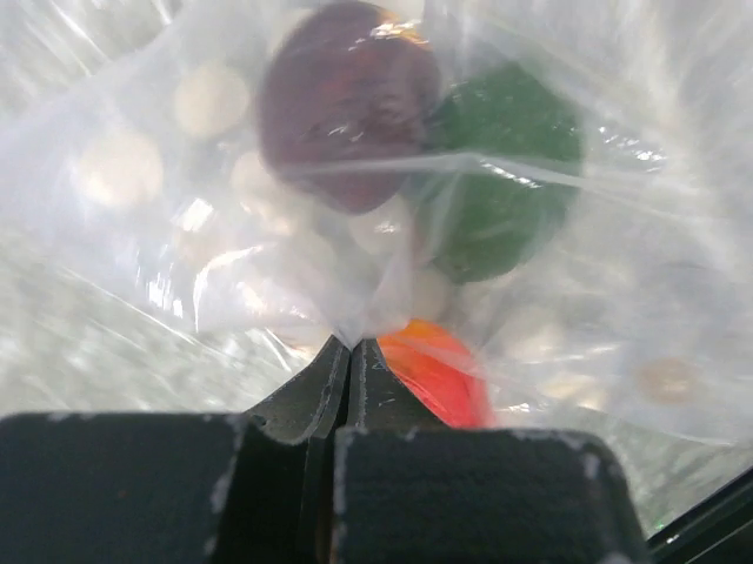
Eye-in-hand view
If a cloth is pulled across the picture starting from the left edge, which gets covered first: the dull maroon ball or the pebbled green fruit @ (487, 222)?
The dull maroon ball.
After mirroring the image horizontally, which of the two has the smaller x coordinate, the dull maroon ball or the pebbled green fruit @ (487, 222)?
The pebbled green fruit.
